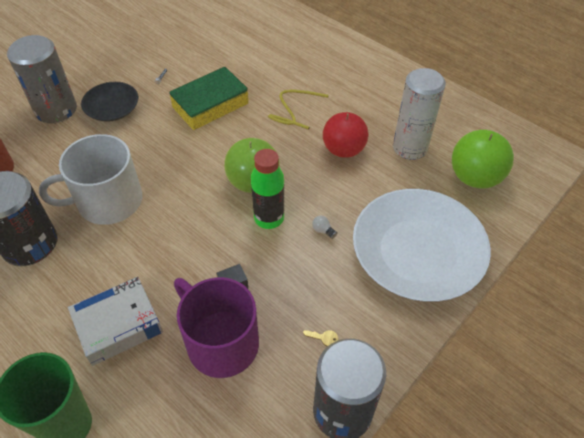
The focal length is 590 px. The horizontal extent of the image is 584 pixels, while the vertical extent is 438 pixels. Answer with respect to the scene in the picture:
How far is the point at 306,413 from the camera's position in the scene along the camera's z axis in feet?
2.144

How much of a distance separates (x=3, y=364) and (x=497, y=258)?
24.63 inches

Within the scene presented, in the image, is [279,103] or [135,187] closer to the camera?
[135,187]

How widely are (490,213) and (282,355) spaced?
14.08 inches

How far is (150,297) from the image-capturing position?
74.0cm

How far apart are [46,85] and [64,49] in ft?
0.669

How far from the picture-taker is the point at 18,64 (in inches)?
32.64

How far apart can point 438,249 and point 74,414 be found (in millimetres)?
479

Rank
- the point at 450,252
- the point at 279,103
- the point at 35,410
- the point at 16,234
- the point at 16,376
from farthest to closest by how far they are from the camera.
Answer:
1. the point at 279,103
2. the point at 450,252
3. the point at 16,234
4. the point at 35,410
5. the point at 16,376

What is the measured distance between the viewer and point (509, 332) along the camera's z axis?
5.095 ft

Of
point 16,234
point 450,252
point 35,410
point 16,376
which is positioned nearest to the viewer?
point 16,376

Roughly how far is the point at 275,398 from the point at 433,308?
22.6 centimetres

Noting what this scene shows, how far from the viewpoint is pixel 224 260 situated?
77.4cm

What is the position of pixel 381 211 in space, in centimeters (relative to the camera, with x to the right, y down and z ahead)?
(12.3, -1.1, 80.3)

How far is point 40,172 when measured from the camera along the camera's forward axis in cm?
86.4

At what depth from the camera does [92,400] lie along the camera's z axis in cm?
66.2

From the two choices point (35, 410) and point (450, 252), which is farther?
point (450, 252)

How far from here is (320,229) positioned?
786 mm

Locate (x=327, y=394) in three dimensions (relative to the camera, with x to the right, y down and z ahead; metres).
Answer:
(0.033, 0.163, 0.548)

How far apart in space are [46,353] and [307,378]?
281mm

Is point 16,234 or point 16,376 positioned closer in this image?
point 16,376

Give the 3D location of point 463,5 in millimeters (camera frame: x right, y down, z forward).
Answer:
(707, -880, 2435)

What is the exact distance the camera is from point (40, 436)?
57.3cm
